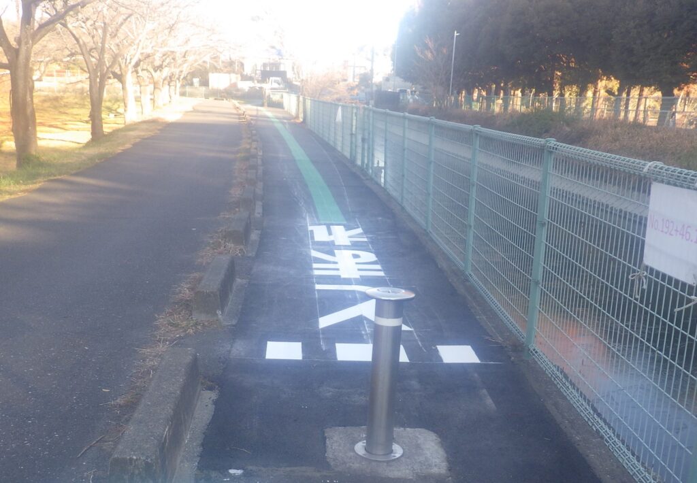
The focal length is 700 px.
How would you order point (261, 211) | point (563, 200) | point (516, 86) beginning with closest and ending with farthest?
point (563, 200) → point (261, 211) → point (516, 86)

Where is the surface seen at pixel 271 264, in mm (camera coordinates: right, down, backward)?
(-929, 285, -8438)

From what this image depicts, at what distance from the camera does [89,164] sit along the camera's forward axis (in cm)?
1772

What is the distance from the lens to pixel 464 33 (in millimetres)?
49312

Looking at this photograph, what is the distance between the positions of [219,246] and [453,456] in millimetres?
5343

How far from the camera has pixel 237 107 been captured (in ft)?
188

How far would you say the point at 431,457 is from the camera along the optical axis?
13.4 ft

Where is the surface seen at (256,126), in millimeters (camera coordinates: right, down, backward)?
(-4632, -5803, -35188)

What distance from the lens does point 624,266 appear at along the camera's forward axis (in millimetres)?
4008

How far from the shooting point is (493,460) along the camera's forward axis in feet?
13.4

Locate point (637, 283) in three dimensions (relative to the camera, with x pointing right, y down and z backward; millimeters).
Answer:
(1538, 223, -3703)

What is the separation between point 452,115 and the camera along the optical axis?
40.5 metres

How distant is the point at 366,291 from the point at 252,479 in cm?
119

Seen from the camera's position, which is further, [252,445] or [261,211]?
[261,211]

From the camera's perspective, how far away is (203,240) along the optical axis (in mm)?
9406

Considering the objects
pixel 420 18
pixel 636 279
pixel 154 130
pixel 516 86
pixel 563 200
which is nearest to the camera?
pixel 636 279

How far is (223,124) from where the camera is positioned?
36.2 m

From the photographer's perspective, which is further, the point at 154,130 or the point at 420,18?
the point at 420,18

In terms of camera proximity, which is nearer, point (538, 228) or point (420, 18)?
point (538, 228)

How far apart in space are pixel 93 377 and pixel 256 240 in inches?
189

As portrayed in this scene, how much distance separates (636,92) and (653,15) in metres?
19.3

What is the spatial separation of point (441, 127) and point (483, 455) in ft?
18.3

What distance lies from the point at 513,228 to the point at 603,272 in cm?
192
